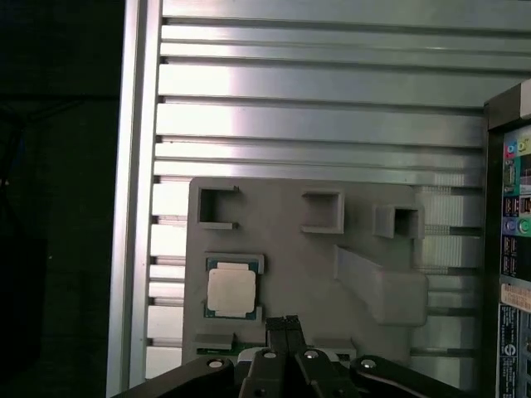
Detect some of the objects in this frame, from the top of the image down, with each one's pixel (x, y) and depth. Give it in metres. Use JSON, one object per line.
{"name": "gray plastic block", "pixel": [209, 213], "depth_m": 0.307}
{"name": "gray plastic block", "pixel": [324, 214], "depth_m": 0.316}
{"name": "gray plastic block", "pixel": [389, 220], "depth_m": 0.276}
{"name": "gray plastic block", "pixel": [297, 225], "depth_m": 0.316}
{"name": "gray plastic block", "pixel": [256, 261], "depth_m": 0.305}
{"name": "gray plastic block", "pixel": [392, 297], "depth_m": 0.175}
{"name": "gray plastic block", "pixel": [218, 342], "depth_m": 0.294}

